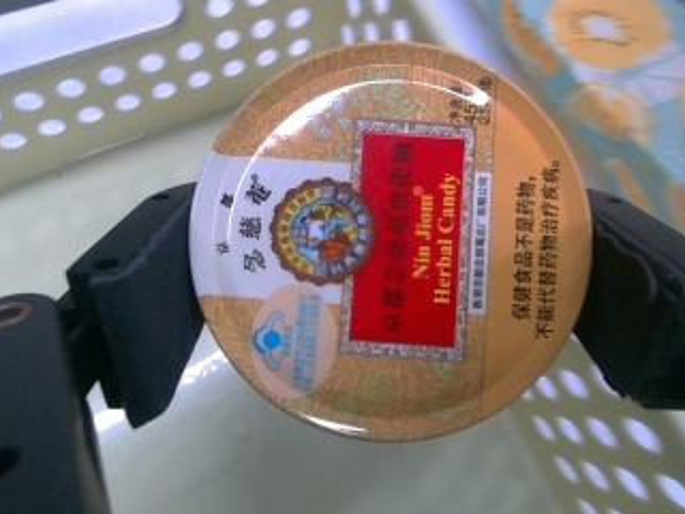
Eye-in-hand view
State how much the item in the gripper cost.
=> I can't tell its price from the photo.
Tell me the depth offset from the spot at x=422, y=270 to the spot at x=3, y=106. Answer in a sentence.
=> From the camera, the spot at x=3, y=106 is more distant than the spot at x=422, y=270 by 8.8 cm.
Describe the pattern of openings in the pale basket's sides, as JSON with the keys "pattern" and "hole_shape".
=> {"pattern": "rows of holes", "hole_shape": "oval"}
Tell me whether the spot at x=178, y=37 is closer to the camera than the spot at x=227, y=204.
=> No
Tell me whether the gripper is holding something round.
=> Yes, it is.
